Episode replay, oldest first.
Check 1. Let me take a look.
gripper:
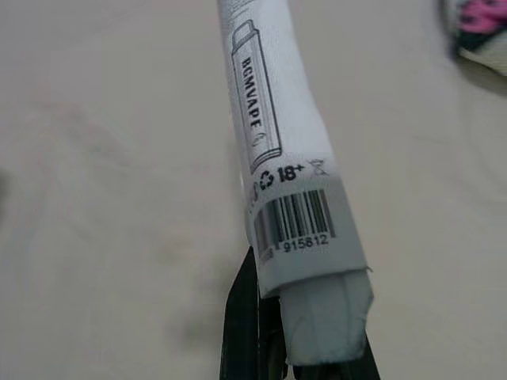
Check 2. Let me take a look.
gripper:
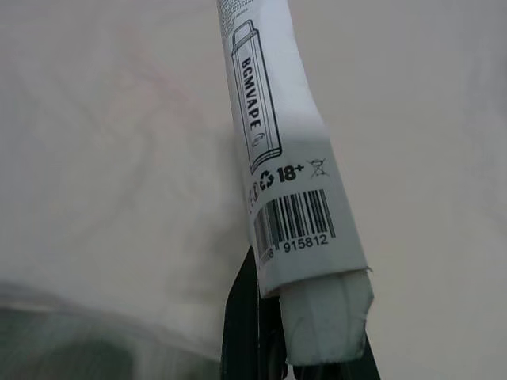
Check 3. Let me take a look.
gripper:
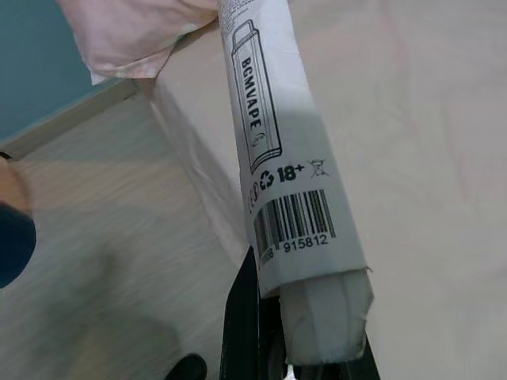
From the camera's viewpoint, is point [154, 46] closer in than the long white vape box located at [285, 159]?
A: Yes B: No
B: No
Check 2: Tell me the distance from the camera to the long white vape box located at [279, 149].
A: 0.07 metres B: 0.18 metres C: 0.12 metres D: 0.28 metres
A: 0.07 metres
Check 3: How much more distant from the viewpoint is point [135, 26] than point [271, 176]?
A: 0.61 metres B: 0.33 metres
B: 0.33 metres
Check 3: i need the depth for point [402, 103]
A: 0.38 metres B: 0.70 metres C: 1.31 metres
A: 0.38 metres
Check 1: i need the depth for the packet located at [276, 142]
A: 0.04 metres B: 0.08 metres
B: 0.08 metres
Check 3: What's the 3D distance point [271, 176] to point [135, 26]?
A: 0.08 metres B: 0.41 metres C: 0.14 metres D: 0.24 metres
B: 0.41 metres
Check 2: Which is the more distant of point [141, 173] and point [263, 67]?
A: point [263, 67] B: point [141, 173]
B: point [141, 173]
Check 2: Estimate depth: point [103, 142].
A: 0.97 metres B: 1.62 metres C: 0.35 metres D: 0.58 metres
C: 0.35 metres
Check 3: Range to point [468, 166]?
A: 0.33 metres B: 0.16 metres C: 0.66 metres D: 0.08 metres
A: 0.33 metres
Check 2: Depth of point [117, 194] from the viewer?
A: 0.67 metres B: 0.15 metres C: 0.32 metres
C: 0.32 metres
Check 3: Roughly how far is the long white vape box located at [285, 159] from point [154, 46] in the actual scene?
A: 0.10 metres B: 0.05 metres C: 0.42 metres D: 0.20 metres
C: 0.42 metres
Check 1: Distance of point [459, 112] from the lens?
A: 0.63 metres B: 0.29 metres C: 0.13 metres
B: 0.29 metres
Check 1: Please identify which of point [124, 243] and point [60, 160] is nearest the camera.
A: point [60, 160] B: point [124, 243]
B: point [124, 243]
